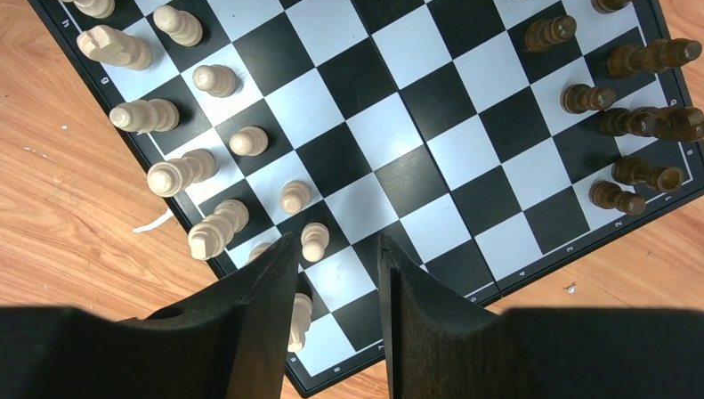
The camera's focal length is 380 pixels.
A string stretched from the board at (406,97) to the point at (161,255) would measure 6.9 inches.
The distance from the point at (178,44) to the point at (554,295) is 10.7 inches.
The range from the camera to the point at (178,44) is 7.6 inches.
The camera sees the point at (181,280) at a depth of 9.5 inches.
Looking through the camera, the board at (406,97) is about 8.0 inches away.
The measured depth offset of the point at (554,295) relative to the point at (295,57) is 2.2 inches.
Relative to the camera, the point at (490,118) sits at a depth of 8.2 inches.
